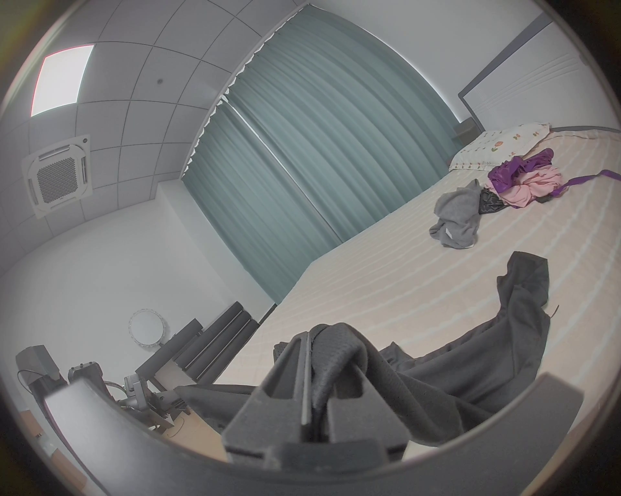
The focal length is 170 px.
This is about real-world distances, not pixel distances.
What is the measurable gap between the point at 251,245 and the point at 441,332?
242.7 centimetres

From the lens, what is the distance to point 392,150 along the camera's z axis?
1.32 meters

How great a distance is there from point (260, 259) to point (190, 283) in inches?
45.86

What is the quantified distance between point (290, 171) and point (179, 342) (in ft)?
7.77

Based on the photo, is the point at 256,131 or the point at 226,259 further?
the point at 226,259

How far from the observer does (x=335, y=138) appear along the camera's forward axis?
1.45 m

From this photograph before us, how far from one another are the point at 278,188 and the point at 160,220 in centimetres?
218.1

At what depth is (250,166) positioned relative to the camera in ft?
6.22

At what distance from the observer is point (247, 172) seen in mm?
1938

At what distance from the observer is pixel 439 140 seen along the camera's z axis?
3.681 ft

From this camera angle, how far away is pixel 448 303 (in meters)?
0.29

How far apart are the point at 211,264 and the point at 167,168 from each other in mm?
1747

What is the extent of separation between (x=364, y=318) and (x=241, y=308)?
7.659ft

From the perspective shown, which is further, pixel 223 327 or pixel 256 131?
pixel 223 327

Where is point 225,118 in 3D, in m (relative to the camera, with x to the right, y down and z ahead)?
(-1.120, -1.739, 1.732)

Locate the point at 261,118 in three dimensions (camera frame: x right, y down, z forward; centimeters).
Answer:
(-56.6, -150.9, 159.8)

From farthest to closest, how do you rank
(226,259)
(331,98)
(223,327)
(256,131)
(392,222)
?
(226,259) → (223,327) → (256,131) → (331,98) → (392,222)

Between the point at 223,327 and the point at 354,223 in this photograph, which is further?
the point at 223,327

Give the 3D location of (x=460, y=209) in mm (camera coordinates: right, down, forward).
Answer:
(454, -118, 392)

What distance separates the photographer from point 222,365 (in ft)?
5.51

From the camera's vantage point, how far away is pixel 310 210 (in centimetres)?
185.3

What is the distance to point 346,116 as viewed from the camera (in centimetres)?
132.9

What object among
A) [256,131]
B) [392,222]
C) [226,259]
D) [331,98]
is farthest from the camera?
[226,259]
